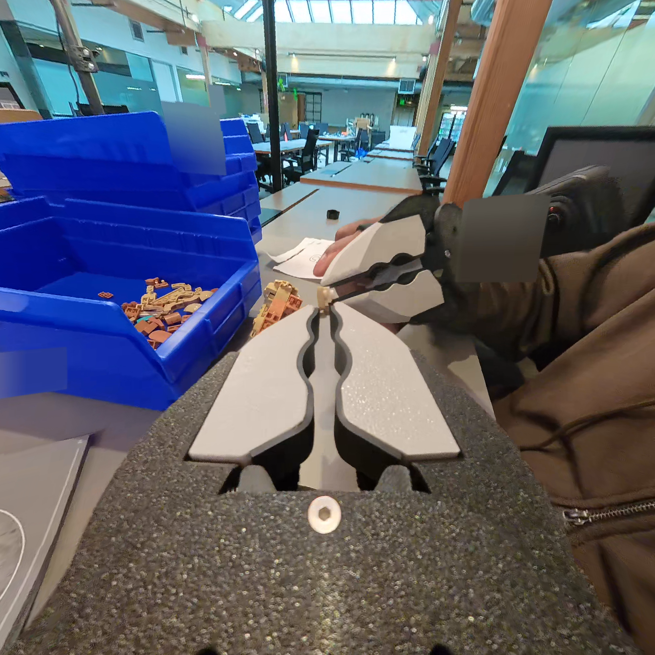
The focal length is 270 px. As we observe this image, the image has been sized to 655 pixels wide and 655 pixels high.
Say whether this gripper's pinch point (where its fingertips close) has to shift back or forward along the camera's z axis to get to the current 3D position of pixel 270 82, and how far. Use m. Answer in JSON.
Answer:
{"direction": "forward", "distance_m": 1.100}

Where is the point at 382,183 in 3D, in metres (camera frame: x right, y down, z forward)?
(0.347, -0.901, 1.721)

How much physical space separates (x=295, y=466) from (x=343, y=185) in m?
1.852

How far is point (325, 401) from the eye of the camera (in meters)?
0.281

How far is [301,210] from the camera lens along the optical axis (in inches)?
46.65

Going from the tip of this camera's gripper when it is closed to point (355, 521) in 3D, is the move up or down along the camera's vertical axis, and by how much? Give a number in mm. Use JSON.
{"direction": "down", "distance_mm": 44}

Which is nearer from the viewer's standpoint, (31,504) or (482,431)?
(482,431)

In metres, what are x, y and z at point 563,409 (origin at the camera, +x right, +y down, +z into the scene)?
(0.222, 0.077, 0.259)

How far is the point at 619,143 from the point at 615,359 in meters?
0.633

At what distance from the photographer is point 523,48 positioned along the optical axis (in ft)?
3.769

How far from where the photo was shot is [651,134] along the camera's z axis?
541mm

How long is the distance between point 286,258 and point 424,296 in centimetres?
42.0

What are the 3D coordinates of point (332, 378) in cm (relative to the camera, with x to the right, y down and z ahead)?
(0.6, 5.7, 30.8)

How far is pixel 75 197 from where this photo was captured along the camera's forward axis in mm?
376

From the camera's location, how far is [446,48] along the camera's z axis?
427.5 cm

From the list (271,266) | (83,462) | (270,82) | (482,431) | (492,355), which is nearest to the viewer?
(482,431)

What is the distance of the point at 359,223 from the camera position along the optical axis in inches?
8.77

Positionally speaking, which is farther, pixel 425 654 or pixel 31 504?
pixel 31 504

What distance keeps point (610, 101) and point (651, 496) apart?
12.874 feet

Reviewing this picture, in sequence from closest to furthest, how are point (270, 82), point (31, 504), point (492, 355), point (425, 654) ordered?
point (425, 654) → point (31, 504) → point (492, 355) → point (270, 82)

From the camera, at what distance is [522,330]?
35.1cm

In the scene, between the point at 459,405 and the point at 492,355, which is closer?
the point at 459,405

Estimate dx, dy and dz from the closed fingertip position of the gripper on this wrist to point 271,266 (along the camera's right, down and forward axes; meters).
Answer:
(-0.107, -0.108, 0.388)

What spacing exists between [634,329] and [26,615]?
1.554ft

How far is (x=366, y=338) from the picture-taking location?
10.1 cm

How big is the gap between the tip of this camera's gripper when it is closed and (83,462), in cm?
23.8

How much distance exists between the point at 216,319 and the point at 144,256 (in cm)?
20.1
